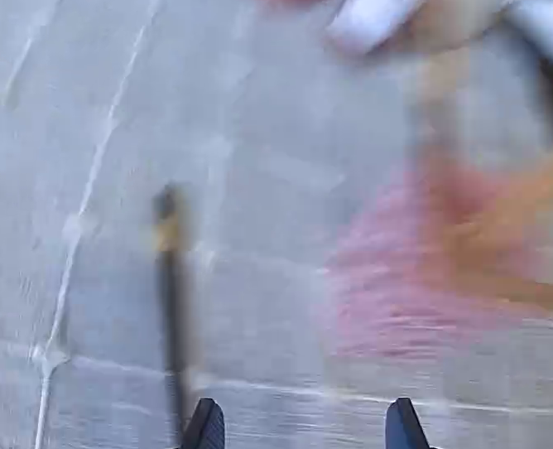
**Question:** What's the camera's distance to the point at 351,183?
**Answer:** Roughly 13.4 in.

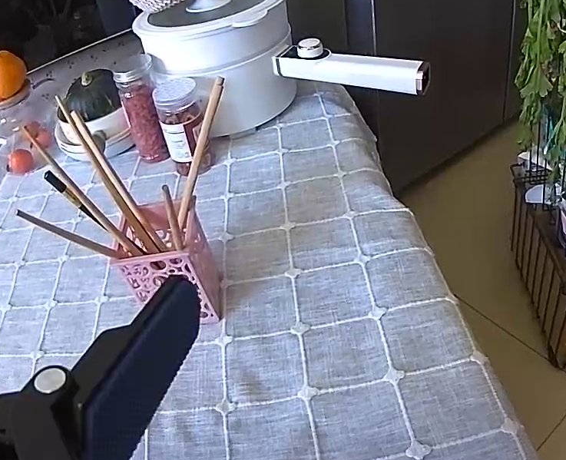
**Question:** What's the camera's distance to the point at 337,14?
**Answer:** Roughly 29.8 in.

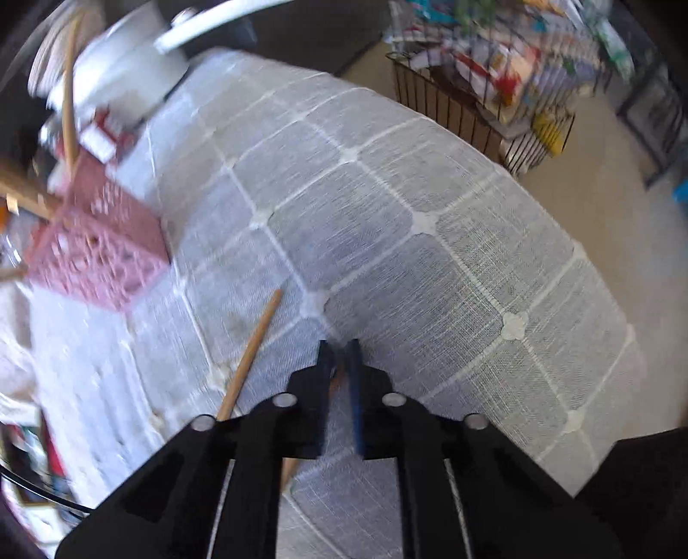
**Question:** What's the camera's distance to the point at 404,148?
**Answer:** Roughly 6.1 in.

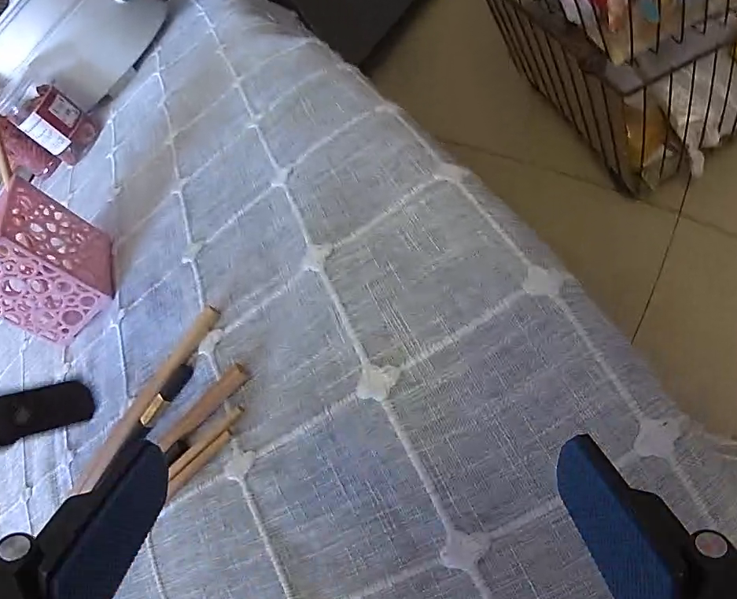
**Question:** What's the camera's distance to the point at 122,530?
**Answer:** Roughly 3.1 in.

